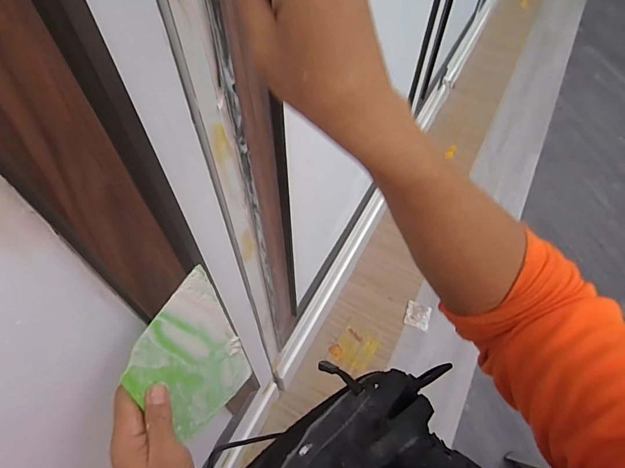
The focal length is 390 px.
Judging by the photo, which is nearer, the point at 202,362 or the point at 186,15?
the point at 186,15

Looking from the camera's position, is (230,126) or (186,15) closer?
(186,15)

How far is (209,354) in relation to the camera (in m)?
0.435

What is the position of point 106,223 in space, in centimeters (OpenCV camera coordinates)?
(-17.7, -0.9, 33.4)

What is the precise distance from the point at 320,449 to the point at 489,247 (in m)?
0.216

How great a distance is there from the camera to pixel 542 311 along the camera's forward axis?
0.947 ft

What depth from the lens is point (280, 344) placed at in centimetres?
109.9

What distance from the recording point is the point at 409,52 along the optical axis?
1.195 m

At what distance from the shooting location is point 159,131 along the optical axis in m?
0.334

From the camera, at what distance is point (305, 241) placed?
113.9 cm

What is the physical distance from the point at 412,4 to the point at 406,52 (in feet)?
0.443

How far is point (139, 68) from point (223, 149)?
0.506 ft

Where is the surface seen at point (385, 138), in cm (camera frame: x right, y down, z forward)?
(4.5, -5.8, 23.6)

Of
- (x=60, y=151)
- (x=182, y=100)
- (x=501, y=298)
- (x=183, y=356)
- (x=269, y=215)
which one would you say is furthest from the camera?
(x=269, y=215)

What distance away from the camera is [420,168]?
252 mm

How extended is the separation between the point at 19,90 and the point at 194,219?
22.5cm

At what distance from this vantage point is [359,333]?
1.560 meters

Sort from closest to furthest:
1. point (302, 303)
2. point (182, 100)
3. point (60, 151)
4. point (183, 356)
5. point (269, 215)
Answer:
point (60, 151)
point (182, 100)
point (183, 356)
point (269, 215)
point (302, 303)

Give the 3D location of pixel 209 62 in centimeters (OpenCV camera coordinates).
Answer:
(-9.5, -15.8, 35.7)

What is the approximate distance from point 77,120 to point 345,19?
19.4cm

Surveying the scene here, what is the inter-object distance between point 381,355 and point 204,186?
1257 mm

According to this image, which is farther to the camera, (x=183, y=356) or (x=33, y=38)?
(x=183, y=356)

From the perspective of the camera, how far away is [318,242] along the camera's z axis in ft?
3.752
